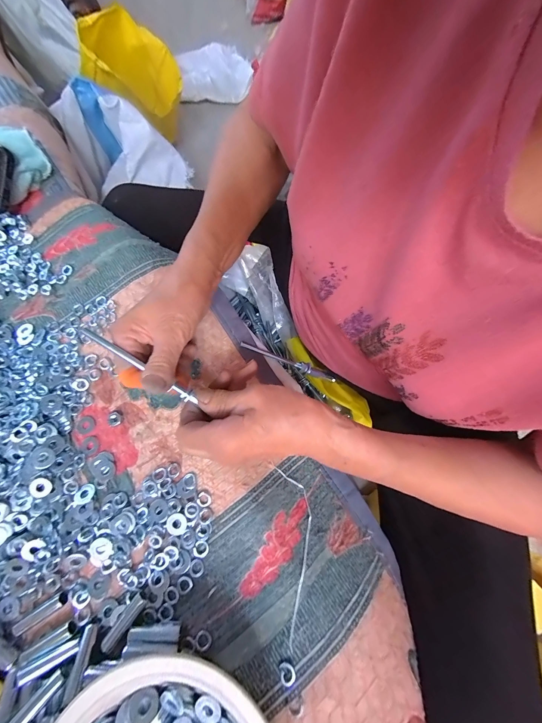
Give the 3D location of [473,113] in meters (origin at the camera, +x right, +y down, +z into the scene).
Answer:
(0.097, -0.119, 0.132)

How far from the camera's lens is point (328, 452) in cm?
21.4

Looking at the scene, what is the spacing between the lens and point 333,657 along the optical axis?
0.22m

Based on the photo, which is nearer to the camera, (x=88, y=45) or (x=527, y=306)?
(x=527, y=306)

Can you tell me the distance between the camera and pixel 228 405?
221mm

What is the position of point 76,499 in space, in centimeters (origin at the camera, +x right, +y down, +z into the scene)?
(-18.6, 13.2, 26.2)

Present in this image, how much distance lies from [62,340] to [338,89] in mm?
344

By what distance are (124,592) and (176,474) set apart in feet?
0.34

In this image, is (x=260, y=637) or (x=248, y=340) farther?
(x=248, y=340)

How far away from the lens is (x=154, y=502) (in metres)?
0.26

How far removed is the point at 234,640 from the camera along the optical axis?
0.745ft

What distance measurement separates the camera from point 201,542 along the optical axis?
0.25 m

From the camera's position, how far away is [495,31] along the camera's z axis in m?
0.12

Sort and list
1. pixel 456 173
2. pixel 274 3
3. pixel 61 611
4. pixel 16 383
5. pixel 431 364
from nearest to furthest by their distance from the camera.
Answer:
pixel 456 173
pixel 431 364
pixel 61 611
pixel 16 383
pixel 274 3

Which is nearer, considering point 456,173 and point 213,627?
point 456,173

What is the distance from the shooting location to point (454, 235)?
162mm

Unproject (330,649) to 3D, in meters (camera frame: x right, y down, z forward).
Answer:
(0.048, 0.233, 0.222)

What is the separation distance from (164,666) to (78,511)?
14.5cm

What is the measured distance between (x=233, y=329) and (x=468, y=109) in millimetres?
259

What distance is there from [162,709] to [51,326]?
355 mm

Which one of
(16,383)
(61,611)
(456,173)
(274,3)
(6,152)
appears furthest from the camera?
(274,3)

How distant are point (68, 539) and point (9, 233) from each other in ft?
1.22

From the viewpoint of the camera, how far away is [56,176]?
38.4 cm
